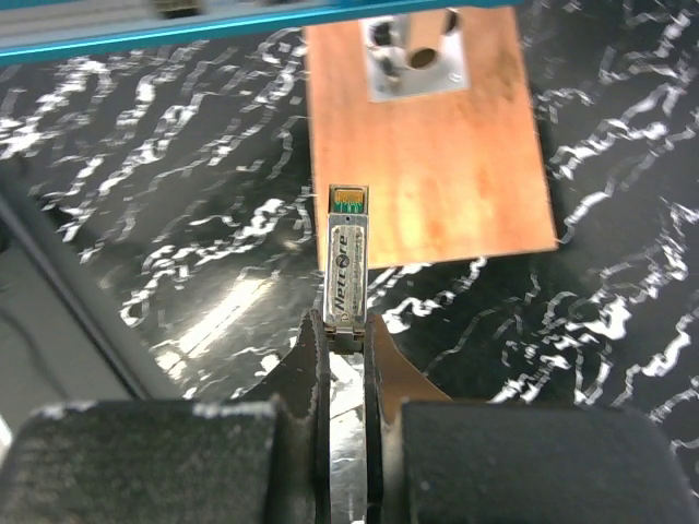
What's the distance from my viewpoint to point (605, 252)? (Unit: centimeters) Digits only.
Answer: 40
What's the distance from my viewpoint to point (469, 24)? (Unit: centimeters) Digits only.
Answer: 45
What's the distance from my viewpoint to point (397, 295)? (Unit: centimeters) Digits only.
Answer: 42
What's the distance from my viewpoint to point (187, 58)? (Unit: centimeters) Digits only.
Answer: 49
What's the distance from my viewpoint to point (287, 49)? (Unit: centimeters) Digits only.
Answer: 48
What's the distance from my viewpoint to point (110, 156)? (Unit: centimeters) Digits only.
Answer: 48
